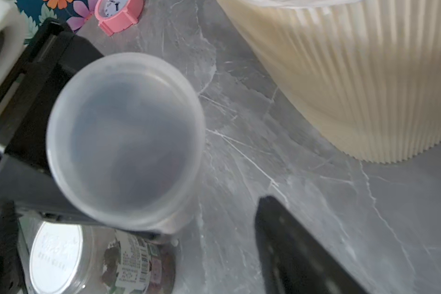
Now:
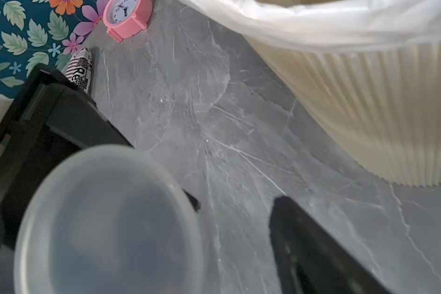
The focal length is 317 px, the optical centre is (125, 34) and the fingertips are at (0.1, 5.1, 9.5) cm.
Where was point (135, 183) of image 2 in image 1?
[150, 96]
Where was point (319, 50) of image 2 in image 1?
[298, 4]
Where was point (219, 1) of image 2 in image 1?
out of view
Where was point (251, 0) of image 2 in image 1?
out of view
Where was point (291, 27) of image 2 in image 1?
out of view
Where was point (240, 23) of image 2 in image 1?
out of view
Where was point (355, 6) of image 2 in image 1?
out of view
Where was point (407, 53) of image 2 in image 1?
[370, 5]
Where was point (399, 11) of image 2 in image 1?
out of view
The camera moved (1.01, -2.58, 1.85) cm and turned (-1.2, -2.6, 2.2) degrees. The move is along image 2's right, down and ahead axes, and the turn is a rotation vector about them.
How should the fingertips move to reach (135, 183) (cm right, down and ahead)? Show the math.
Match in image 1: (150, 96)
Lens distortion: small
Without the rotation = (150, 96) rotated by (1.2, 2.6, -2.2) degrees = (167, 88)
Disparity in y = 88 - 183 = -95 px
Pixels from centre = 88 - 34 = 54 px
Depth = (focal length * move down - pixels from centre * move ahead) / disparity = (317 * (-2.58) - 54 * 1.85) / (-95) = (-817.86 - 99.9) / (-95) = -917.76 / (-95) = 9.7 cm
Right of the camera ≈ 0.3 cm
Down from the camera ≈ 4.3 cm
From the fingertips = (right, down, depth) - fingertips = (0.3, 4.3, 9.7) - (0.1, 5.1, 9.5) = (0.2, -0.8, 0.2) cm
Is that point where the fingertips would close? yes
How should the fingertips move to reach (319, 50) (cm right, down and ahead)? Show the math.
Match in image 1: (298, 4)
Lens distortion: small
Without the rotation = (298, 4) rotated by (1.2, 2.6, -2.2) degrees = (316, -11)
Disparity in y = -11 - 50 = -61 px
Pixels from centre = -11 - 34 = -45 px
Depth = (focal length * move down - pixels from centre * move ahead) / disparity = (317 * (-2.58) - (-45) * 1.85) / (-61) = (-817.86 - (-83.25)) / (-61) = -734.61 / (-61) = 12.0 cm
Right of the camera = (x - centre x) * depth / focal length = (319 - 125) * 12.0 / 317 = 7.3 cm
Down from the camera = (y - centre y) * depth / focal length = (50 - 34) * 12.0 / 317 = 0.6 cm
From the fingertips = (right, down, depth) - fingertips = (7.3, 0.6, 12.0) - (0.1, 5.1, 9.5) = (7.2, -4.5, 2.5) cm
Is that point where the fingertips would close? no
